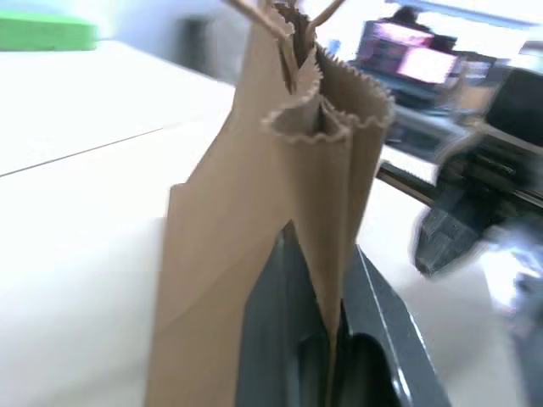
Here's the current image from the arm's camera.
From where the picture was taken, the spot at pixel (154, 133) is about 40.3 cm away.
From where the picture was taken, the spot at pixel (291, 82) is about 8.7 cm away.
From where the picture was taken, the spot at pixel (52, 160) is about 30.7 cm away.
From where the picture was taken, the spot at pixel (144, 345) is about 17.7 cm away.
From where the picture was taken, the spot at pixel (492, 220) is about 17.5 cm away.
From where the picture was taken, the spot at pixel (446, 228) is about 17.2 cm away.
